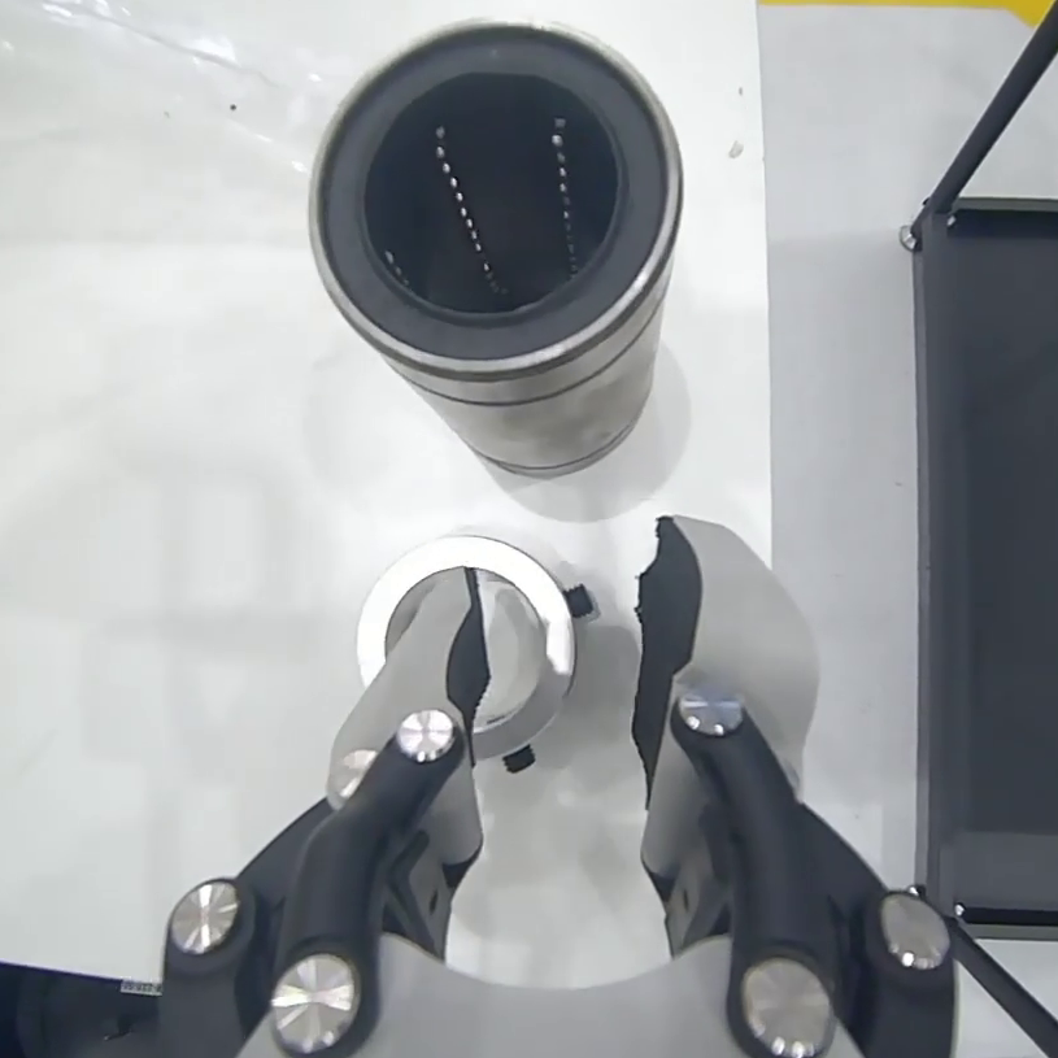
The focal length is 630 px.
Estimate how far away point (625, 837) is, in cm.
14.5
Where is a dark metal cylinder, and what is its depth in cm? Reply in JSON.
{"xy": [497, 186], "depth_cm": 10.1}
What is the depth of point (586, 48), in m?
0.08
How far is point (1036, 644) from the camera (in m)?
0.66
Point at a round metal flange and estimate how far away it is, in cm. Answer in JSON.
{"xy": [399, 590], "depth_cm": 13.9}
